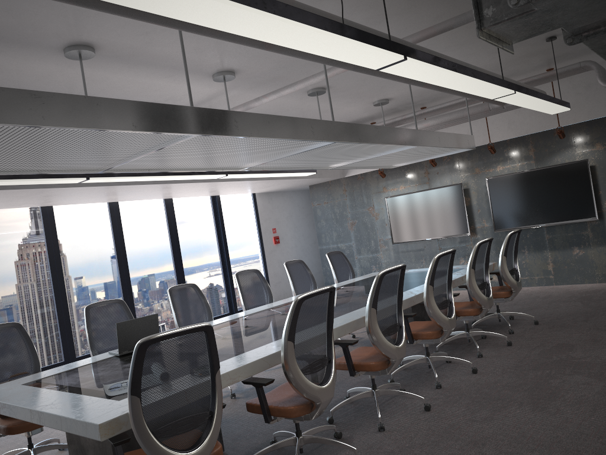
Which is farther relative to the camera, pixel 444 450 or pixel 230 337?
pixel 230 337

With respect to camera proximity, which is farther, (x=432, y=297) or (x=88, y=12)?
(x=432, y=297)

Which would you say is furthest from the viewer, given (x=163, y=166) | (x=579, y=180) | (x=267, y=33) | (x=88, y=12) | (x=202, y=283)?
(x=202, y=283)

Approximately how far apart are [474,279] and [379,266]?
17.9 feet

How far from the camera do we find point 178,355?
8.65 feet

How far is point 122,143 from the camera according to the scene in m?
3.56

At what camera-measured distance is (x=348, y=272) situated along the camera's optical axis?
314 inches

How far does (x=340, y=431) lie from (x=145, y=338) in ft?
6.85

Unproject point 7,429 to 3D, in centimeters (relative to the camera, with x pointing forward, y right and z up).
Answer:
(383, -215, -147)

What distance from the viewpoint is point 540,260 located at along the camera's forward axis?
8793 millimetres

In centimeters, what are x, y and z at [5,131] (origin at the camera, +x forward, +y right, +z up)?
(284, -161, 52)

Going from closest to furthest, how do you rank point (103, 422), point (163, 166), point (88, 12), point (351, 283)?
point (103, 422) < point (88, 12) < point (163, 166) < point (351, 283)

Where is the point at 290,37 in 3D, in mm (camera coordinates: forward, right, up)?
(2507, -61, 906)

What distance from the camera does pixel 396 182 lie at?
1039cm

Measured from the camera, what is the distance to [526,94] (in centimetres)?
494

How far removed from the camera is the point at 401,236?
10280 mm

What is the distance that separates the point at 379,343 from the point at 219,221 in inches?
291

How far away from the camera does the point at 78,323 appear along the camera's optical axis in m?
8.43

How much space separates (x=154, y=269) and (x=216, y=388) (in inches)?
286

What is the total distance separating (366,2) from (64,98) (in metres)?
2.68

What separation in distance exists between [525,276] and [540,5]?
6573 millimetres

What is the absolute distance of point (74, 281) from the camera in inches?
334
